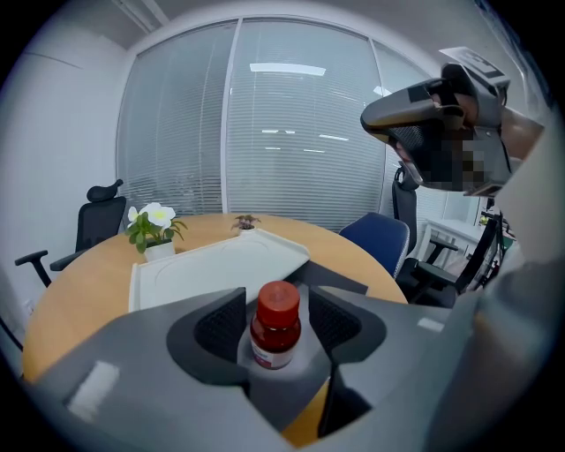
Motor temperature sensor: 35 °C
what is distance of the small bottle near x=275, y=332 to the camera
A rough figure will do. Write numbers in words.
eight centimetres
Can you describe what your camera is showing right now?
A gripper is holding a small bottle with a red cap in an office-like room, with a round wooden table, a white tray, potted plants and several chairs beyond it.
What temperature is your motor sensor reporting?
My motor temperature sensor reads 35 °C.
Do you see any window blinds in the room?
Yes, behind the glass panels.
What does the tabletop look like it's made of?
Light wood or wood laminate.
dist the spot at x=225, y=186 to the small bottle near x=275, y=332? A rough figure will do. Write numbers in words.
eighty-three centimetres
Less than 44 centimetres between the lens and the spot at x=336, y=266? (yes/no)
yes
